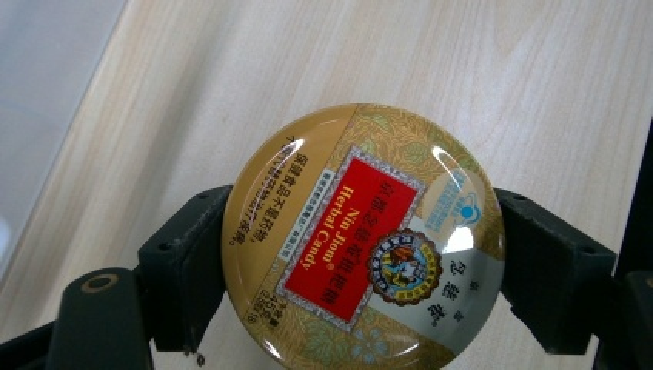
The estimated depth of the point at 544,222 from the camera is 8 centimeters.
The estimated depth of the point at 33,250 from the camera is 13 centimeters.
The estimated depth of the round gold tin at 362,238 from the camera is 8 centimeters.
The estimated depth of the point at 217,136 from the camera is 14 centimeters.
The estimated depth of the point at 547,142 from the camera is 14 centimeters.
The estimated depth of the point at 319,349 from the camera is 8 centimeters.
